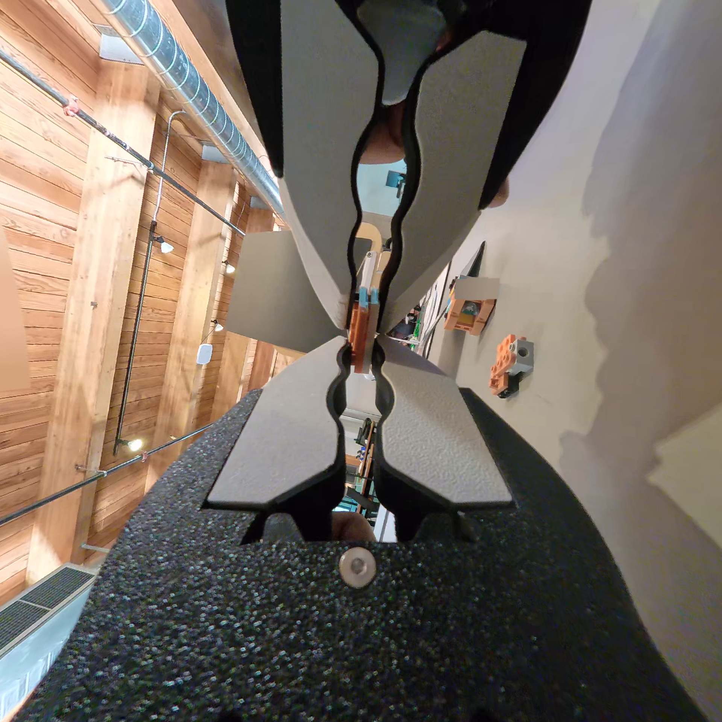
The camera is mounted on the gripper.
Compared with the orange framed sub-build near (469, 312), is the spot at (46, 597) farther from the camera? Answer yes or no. Yes
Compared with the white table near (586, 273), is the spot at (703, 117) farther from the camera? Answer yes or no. No
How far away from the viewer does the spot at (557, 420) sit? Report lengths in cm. Along the camera's viewing axis, the spot at (557, 420) is 13.7 centimeters out.
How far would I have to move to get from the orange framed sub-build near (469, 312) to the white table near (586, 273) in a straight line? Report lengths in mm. The distance from the orange framed sub-build near (469, 312) to the white table near (586, 273) is 137 millimeters.
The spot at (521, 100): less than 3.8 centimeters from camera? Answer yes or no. No
